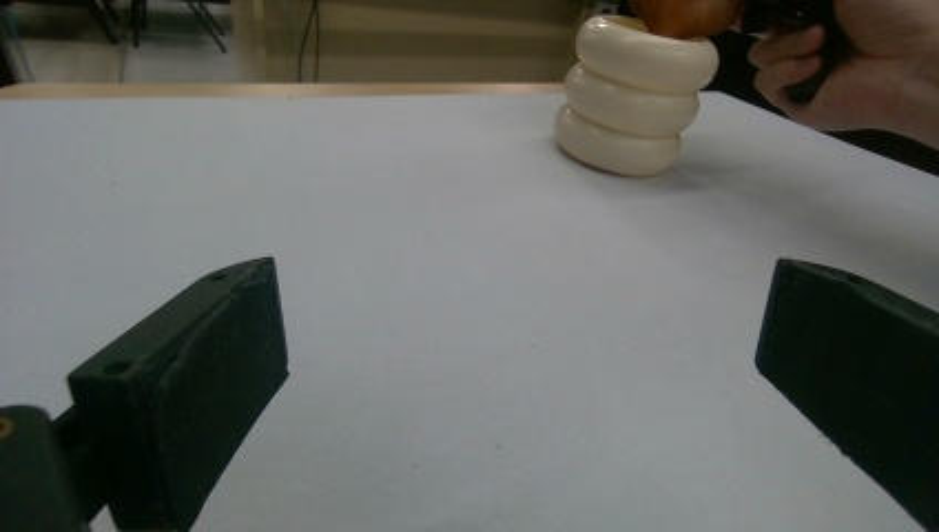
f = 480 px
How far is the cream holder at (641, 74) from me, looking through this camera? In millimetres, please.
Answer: I'd say 331 millimetres.
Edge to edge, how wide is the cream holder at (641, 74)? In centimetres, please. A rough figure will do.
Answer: My estimate is 10 centimetres.
